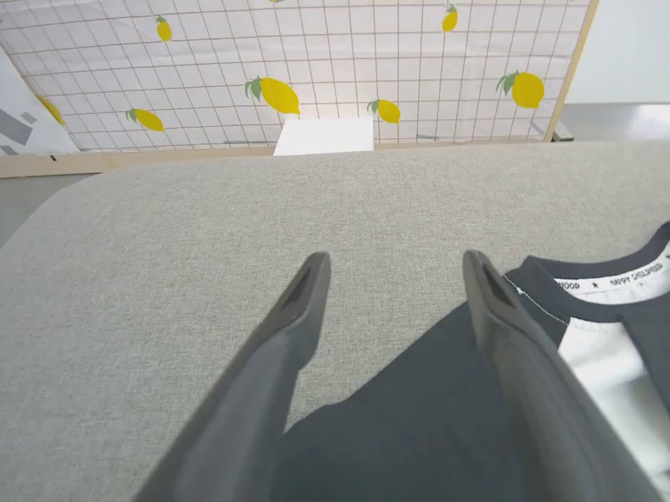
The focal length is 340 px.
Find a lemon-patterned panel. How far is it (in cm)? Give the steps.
Pixel: (358, 63)
Opposite edges: (22, 76), (568, 76)
Apparent size = 568 - 22 = 546 px
True size ~ 125.6 cm
Depth = focal length * true size / apparent size = 340 * 125.6 / 546 = 78.2 cm
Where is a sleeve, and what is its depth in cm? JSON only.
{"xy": [421, 419], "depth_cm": 17.8}
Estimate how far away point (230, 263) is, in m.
0.26
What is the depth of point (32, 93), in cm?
77.4
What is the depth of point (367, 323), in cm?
22.3
